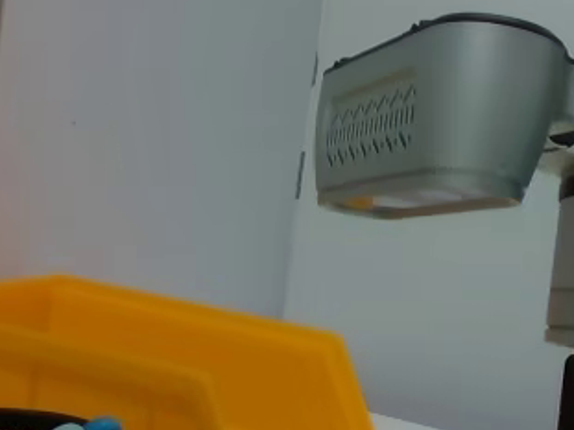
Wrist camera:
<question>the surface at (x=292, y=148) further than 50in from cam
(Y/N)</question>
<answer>N</answer>
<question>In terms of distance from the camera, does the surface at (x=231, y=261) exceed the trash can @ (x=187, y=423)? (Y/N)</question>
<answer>Y</answer>
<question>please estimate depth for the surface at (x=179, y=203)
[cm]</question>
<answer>That's 81.0cm.</answer>
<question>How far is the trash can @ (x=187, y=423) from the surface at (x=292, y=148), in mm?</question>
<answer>About 510mm.</answer>
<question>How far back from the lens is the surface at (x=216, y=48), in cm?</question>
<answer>Estimated at 81.7cm.</answer>
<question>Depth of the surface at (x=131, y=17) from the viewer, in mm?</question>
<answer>716mm or so.</answer>
